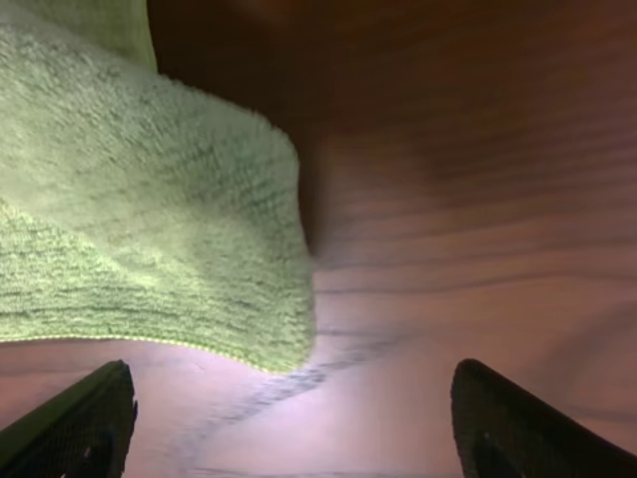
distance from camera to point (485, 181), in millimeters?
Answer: 139
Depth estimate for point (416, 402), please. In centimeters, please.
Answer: 16.0
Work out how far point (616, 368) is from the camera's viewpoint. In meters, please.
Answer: 0.158
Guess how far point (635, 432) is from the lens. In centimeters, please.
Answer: 16.5
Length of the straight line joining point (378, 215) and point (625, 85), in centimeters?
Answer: 8.1
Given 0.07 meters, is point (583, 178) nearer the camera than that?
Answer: Nope
